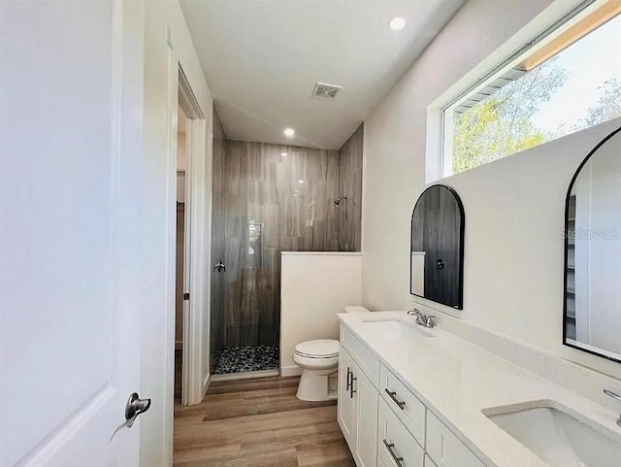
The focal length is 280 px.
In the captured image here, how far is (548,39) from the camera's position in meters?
1.21

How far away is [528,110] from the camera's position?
130 cm

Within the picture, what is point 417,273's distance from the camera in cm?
193

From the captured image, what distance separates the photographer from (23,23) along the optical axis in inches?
16.5

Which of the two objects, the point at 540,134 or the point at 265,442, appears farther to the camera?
the point at 265,442

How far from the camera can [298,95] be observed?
2.52 m

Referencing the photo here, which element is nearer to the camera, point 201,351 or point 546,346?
point 546,346

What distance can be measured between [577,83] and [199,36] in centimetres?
204

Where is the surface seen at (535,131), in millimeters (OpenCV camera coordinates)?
(1003, -455, 1242)

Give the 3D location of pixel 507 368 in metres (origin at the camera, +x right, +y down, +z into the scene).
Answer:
(0.83, 0.57, 1.17)

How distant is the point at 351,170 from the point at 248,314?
7.41 feet

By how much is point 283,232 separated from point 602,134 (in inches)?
125

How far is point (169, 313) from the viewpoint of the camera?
58.7 inches

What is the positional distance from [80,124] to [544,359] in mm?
1621

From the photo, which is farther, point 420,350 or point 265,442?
point 265,442

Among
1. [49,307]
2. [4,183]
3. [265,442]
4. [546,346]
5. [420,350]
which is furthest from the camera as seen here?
[265,442]

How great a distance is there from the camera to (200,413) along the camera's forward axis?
2182 mm

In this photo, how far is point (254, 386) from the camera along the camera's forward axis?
2607 millimetres

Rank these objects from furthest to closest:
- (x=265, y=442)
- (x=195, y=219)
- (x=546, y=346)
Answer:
(x=195, y=219) > (x=265, y=442) > (x=546, y=346)

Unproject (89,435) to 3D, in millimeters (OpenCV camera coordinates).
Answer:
(-455, 416, 574)

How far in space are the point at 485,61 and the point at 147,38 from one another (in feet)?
5.24

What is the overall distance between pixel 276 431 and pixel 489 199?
79.9 inches

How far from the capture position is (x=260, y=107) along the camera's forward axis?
9.02 feet
